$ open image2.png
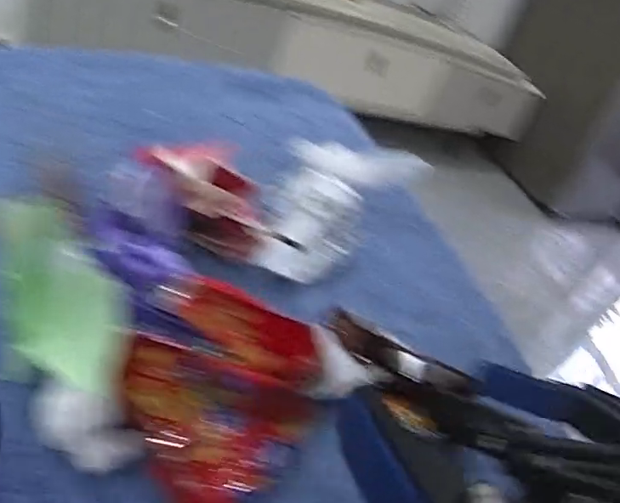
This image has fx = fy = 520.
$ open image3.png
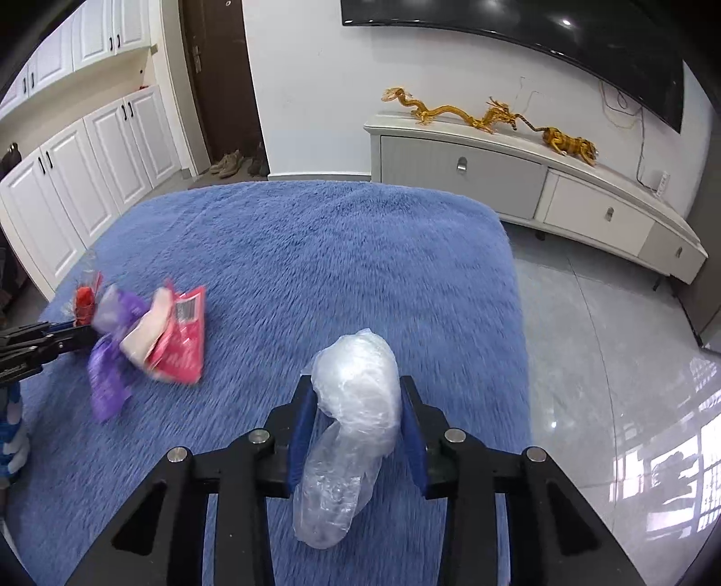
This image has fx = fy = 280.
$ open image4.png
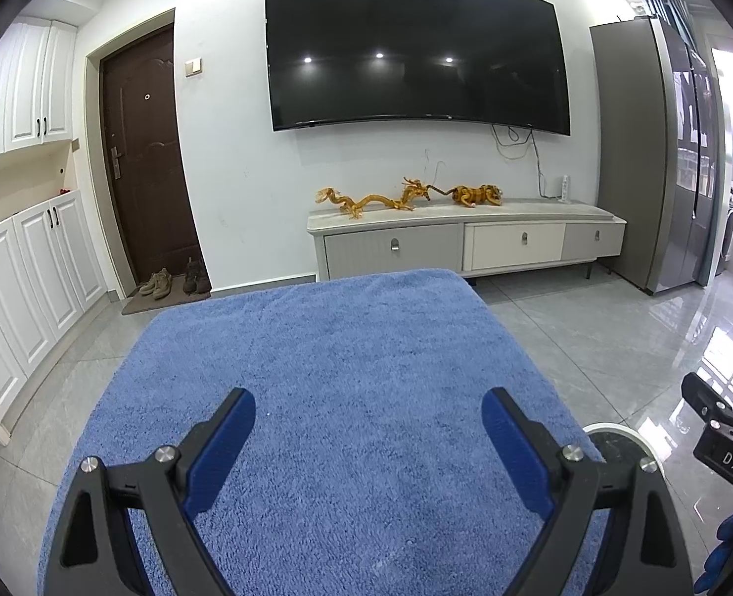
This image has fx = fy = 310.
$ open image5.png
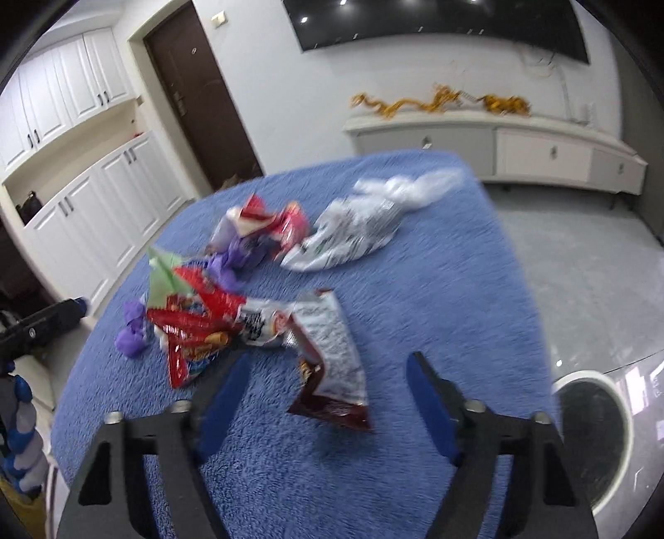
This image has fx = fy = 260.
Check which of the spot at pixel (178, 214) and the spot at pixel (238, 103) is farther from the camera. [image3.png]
the spot at pixel (238, 103)

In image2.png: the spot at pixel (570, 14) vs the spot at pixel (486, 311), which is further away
the spot at pixel (570, 14)

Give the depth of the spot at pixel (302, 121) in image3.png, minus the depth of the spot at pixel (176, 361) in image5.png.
87.2cm

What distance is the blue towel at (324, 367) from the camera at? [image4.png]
around 35.1cm

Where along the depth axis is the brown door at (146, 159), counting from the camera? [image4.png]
around 157.3cm

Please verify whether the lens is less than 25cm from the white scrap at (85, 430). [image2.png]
yes

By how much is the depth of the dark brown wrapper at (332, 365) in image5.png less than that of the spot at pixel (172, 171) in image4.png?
153.7cm

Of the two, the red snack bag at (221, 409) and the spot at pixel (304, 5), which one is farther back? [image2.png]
the spot at pixel (304, 5)

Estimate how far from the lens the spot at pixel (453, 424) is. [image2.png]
around 20.8cm

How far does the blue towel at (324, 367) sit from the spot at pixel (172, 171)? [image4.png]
around 207.7cm

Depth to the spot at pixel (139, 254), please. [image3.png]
around 25.1cm

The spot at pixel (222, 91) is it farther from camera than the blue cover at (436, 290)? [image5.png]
yes

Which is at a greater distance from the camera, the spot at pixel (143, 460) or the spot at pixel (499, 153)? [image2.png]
the spot at pixel (499, 153)

